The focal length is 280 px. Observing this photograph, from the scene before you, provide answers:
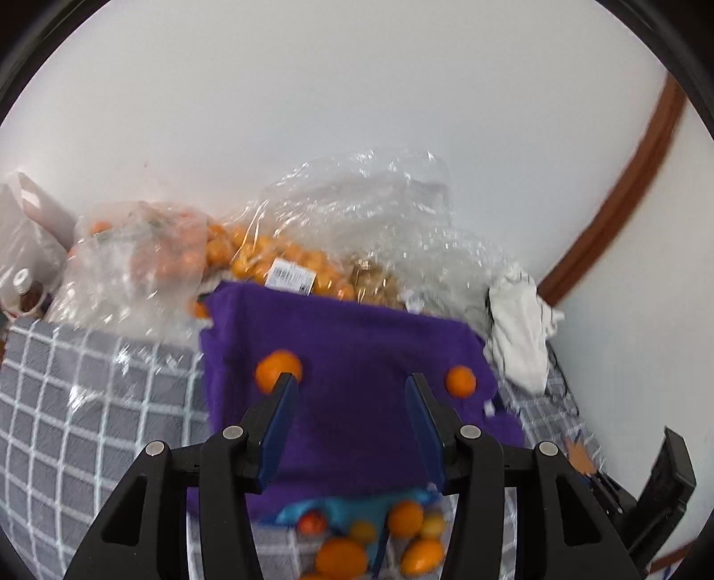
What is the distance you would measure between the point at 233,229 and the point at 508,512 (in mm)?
507

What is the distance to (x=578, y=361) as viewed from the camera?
0.51m

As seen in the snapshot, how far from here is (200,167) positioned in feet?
0.94

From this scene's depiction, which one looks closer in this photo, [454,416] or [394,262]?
[454,416]

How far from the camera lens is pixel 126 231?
206 mm

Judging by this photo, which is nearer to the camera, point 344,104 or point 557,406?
point 344,104

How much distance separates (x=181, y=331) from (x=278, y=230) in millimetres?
179

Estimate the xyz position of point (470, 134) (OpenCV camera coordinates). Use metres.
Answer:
(0.169, -0.255, 0.313)

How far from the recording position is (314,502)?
190 mm

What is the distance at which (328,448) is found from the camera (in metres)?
0.23

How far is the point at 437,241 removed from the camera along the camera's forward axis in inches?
16.13

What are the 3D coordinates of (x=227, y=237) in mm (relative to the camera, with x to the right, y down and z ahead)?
(-166, -95, 328)

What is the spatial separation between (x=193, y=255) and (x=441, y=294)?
36.5 centimetres

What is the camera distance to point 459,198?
402mm

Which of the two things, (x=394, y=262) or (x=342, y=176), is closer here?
(x=342, y=176)

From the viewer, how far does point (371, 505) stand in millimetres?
204

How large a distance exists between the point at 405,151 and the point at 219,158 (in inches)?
9.85

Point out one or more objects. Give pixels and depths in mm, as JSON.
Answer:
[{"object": "purple cloth", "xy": [353, 369], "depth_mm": 305}]
